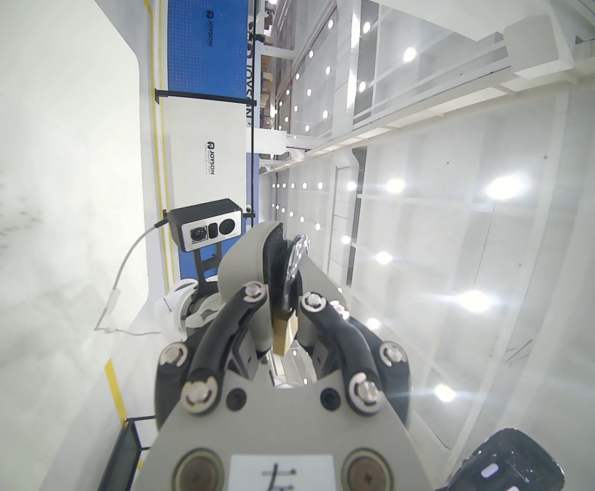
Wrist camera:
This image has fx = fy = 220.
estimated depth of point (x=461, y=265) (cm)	397.9
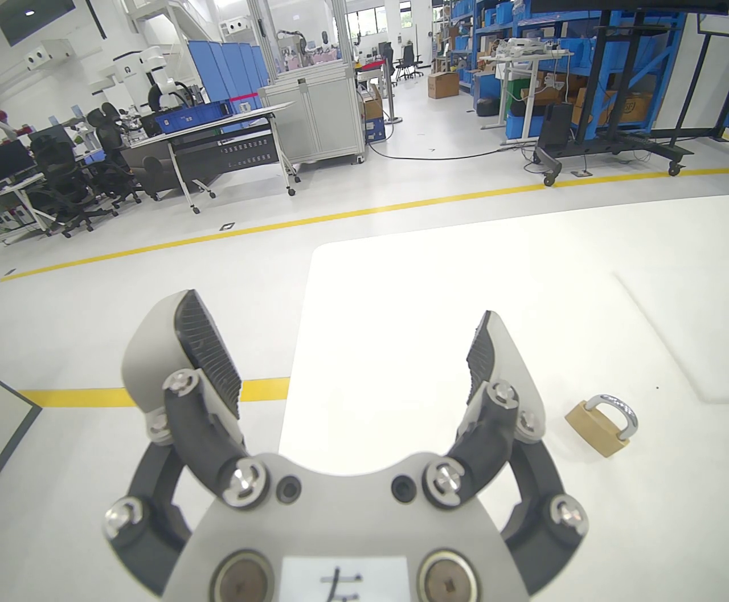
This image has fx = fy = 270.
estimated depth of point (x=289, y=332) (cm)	139.1
